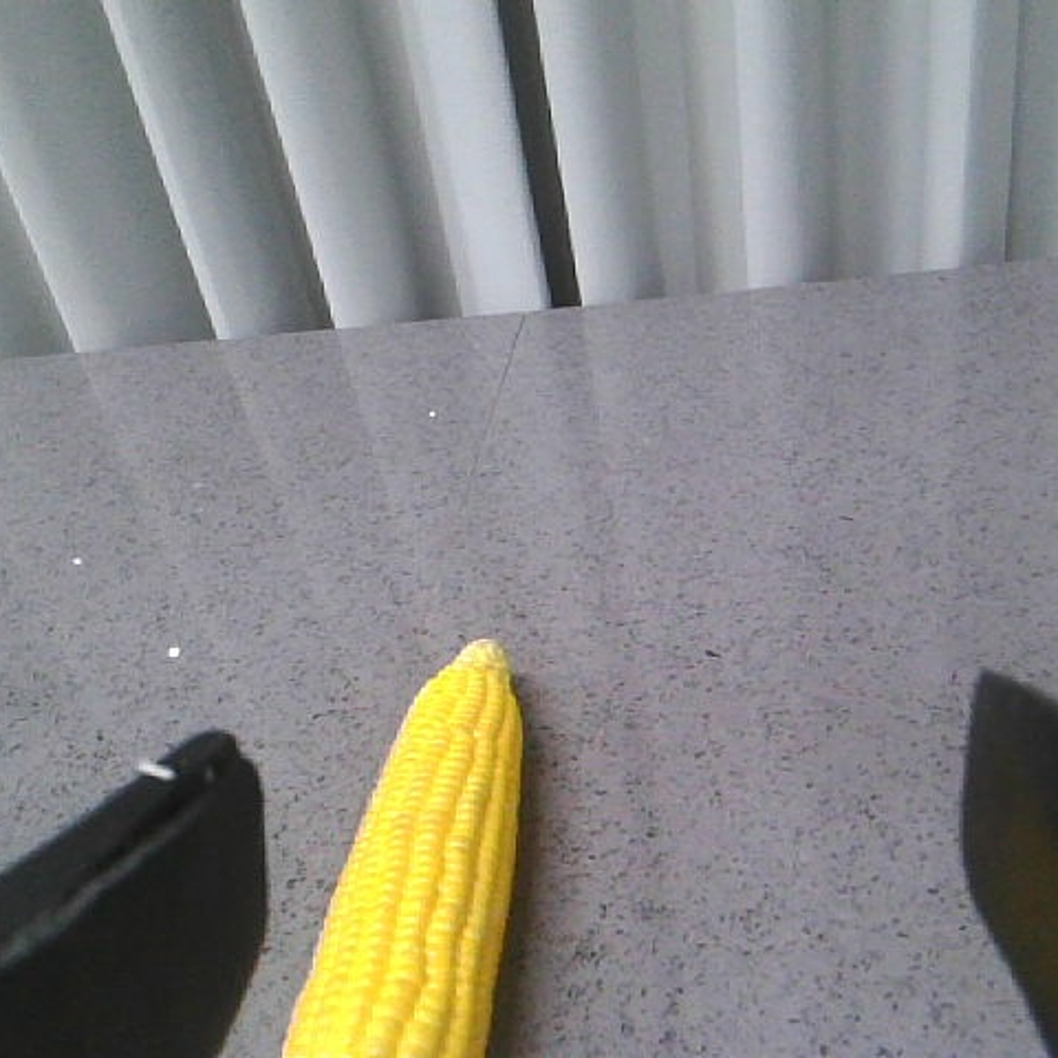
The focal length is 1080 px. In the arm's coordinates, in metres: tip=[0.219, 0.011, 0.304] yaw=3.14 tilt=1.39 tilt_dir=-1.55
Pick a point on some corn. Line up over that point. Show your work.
Corn: at (402, 975)
Spot straight below the gripper: below the image
Offset right in the image: about -0.077 m
Offset up in the image: about 0.088 m
Image right, in the arm's axes = (cos(yaw), sin(yaw)) = (cos(3.14), sin(3.14)) = (-1.000, 0.002)
Image up, in the arm's axes = (-sin(yaw), cos(yaw)) = (-0.002, -1.000)
Move = offset right * image right + offset up * image up = -0.077 * (-1.000, 0.002) + 0.088 * (-0.002, -1.000) = (0.077, -0.088) m
New position = tip + move = (0.219, 0.011) + (0.077, -0.088) = (0.296, -0.077) m
Distance to move = sqrt(0.077^2 + (-0.088)^2) = 0.117 m
Lined up to begin with (within 0.02 m)? 0.117 >= 0.02, so no
